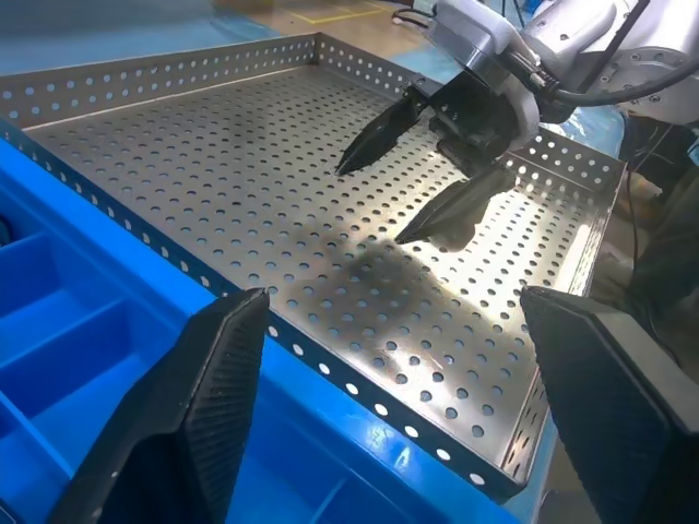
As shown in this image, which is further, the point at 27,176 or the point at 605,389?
the point at 27,176

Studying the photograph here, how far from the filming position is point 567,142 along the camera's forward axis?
0.45 m

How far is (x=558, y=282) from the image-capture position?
31.2cm

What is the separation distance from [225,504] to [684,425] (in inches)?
2.75

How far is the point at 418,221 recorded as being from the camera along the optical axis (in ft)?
0.91

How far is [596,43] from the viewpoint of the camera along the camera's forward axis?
24.1cm

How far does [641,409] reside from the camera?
0.205ft

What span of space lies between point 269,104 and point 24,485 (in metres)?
0.39

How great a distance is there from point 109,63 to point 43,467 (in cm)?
33.1

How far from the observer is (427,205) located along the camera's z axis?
0.28 m

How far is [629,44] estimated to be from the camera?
0.23m

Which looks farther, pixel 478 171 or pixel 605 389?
pixel 478 171

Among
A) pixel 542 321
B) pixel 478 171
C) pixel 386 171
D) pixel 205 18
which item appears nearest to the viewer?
pixel 542 321

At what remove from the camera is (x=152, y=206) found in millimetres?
284

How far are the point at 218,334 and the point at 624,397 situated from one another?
0.221 feet

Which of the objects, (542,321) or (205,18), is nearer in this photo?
(542,321)

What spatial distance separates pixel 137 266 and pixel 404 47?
2.316 ft

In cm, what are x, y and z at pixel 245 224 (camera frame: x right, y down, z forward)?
(-7.1, -2.7, 29.0)

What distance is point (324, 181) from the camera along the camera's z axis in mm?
352

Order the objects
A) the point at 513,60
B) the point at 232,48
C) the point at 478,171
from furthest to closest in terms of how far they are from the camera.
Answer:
the point at 232,48, the point at 478,171, the point at 513,60

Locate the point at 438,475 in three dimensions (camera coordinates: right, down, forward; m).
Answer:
(0.026, 0.063, 0.125)

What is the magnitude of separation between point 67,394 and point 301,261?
14.5 cm

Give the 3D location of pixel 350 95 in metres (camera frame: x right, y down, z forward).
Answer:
(0.000, -0.202, 0.509)
